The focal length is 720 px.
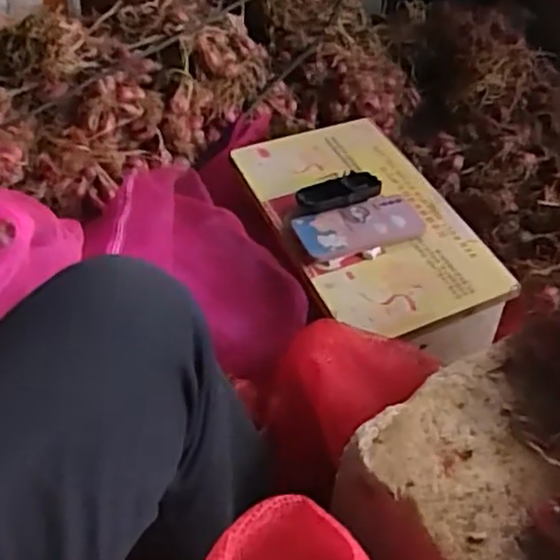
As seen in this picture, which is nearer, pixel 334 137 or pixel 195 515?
pixel 195 515

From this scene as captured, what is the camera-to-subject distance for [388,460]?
0.583 metres

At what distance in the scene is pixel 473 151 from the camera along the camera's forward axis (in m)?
1.256

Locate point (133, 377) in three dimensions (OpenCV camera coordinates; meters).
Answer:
(-0.084, 0.056, 0.429)

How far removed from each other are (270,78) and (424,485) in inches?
32.93

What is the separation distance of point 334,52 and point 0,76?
0.543 meters

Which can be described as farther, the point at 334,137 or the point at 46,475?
the point at 334,137

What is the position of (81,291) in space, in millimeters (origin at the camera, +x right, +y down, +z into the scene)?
(-120, 7, 452)

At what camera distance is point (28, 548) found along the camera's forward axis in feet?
1.269

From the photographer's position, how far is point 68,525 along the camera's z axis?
401 mm

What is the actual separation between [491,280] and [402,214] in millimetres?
151

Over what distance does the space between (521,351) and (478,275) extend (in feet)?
0.929

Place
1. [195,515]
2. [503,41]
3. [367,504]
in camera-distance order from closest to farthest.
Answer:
1. [195,515]
2. [367,504]
3. [503,41]

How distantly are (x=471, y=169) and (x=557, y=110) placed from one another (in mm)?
332

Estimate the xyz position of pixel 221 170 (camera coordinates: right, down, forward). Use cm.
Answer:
(-8.5, -16.3, 106.7)

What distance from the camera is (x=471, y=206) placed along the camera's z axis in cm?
114.7

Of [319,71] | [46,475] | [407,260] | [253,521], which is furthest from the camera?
[319,71]

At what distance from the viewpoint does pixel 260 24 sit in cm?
133.8

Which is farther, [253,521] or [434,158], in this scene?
[434,158]

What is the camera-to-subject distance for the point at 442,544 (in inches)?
20.95

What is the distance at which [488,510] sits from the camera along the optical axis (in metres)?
0.545

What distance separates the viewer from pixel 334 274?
0.889 m

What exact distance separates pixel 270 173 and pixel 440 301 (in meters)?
0.322
